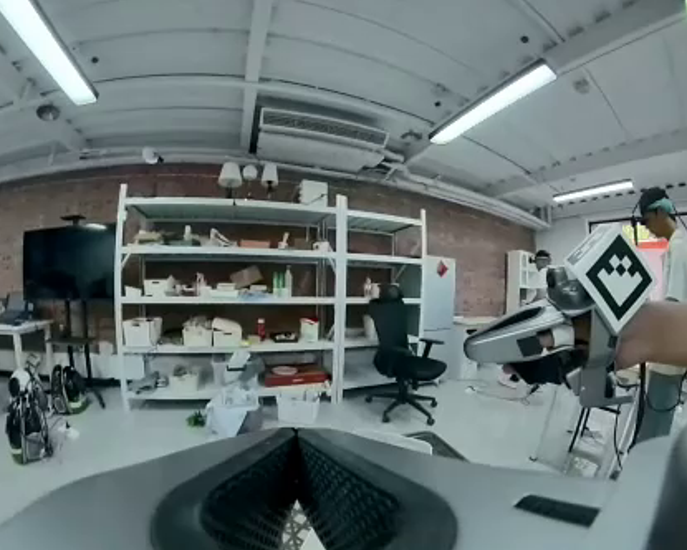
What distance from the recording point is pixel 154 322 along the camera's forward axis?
1.747 meters

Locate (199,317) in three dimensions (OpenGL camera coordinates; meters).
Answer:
(-1.473, -0.417, -2.265)

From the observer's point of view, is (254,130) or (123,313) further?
(254,130)

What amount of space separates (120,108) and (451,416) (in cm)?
433.3

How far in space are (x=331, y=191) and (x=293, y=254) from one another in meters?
1.252

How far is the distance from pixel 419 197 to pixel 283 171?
195.5 centimetres

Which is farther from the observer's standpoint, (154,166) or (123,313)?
(154,166)

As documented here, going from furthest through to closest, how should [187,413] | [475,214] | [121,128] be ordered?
[475,214] > [121,128] > [187,413]

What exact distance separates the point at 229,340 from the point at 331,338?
1.016 m

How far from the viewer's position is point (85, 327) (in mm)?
1607

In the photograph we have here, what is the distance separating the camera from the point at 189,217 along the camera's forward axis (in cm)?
230.3

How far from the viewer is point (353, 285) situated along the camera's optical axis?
3044mm

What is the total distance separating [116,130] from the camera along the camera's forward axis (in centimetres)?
189.2

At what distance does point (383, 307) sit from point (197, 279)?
1.711 m

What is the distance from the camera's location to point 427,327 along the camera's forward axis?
2781mm

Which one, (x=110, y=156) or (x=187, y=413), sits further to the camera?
(x=110, y=156)

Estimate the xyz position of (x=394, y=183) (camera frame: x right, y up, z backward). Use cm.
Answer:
(67.2, 117.9, -318.5)

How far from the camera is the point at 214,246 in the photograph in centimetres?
196.6

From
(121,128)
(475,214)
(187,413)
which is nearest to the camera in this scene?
(187,413)

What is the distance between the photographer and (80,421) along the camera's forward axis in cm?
112.3

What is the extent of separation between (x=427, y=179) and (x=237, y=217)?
235.6cm

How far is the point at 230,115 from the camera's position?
2.206 m

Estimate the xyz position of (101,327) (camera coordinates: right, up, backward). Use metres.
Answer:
(-2.584, -0.505, -1.895)
